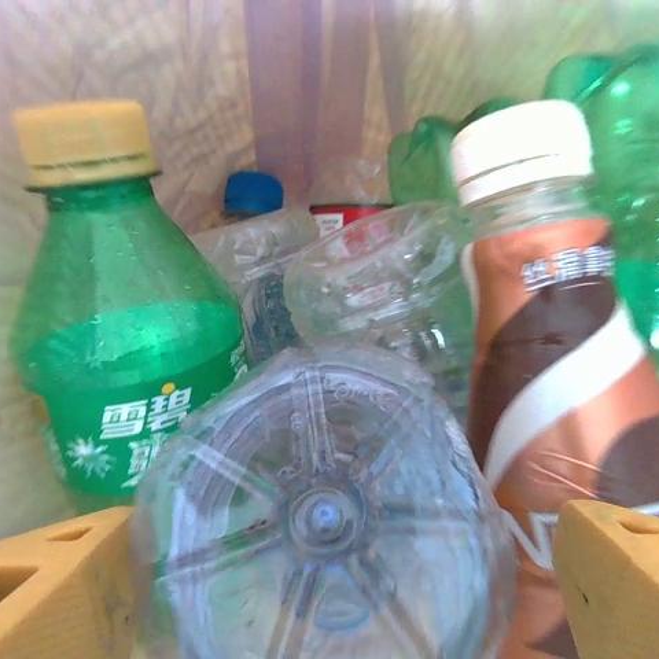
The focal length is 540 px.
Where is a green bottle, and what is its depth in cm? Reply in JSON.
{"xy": [125, 339], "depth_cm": 11.9}
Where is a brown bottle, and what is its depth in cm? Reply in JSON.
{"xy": [571, 412], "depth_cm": 11.7}
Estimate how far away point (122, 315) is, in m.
0.120
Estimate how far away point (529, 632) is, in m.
0.124
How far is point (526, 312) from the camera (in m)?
0.123
